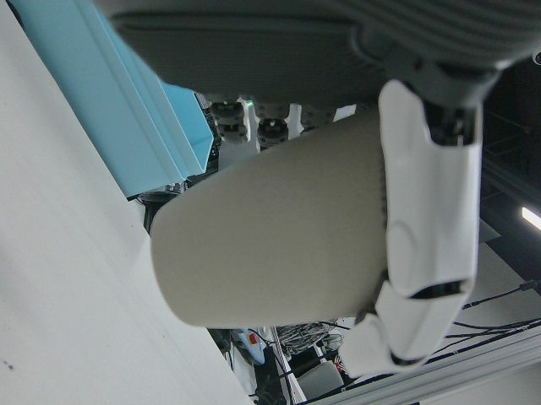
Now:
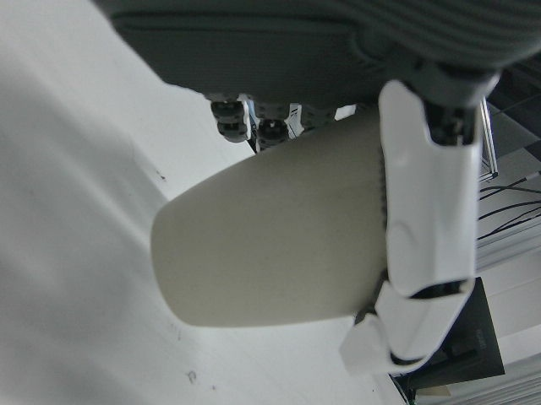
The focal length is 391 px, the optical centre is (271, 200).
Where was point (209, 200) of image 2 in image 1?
moved
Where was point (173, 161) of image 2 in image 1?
[37, 337]
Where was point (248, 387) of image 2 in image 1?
out of view
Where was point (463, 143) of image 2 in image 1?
on the gripper
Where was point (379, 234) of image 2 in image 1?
moved
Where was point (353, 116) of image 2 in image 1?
on the gripper
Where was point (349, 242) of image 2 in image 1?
moved
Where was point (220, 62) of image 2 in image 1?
on the gripper
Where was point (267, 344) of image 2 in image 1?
out of view
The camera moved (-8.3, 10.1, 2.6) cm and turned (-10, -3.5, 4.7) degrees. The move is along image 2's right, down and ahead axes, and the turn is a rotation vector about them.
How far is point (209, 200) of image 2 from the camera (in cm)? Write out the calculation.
Match in image 1: it moved, so can't triangulate
Estimated depth ~ 12.8 cm
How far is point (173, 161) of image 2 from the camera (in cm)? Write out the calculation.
Match in image 1: (37, 337)
Lens distortion: small
Without the rotation = (37, 337) rotated by (10, 3.5, -4.7) degrees = (86, 277)
Parallax in y = 277 - 161 = 116 px
Pixels from centre = 277 - 200 = 77 px
Depth = (focal length * move down - pixels from centre * move ahead) / parallax = (391 * 10.1 - 77 * 2.6) / 116 = (3949.1 - 200.2) / 116 = 3748.9 / 116 = 32.3 cm
